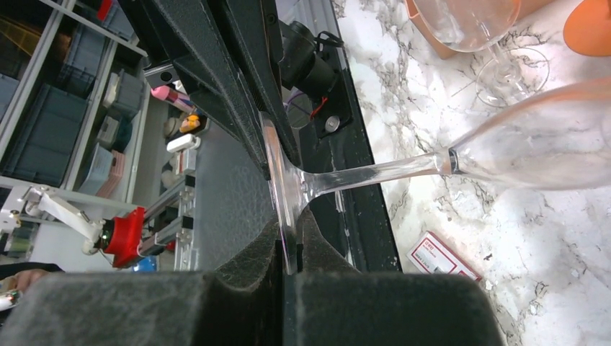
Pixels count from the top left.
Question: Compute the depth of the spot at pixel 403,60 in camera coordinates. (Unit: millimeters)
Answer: About 450 millimeters from the camera.

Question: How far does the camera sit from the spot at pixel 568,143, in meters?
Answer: 0.134 meters, roughly.

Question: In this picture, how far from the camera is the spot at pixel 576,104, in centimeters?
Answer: Estimated at 13.4 centimeters.

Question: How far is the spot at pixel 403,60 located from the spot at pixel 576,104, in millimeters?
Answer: Close to 344 millimeters.

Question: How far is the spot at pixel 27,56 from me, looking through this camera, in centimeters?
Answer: It's roughly 186.1 centimeters from the lens.

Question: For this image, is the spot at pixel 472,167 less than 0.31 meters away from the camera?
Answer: Yes

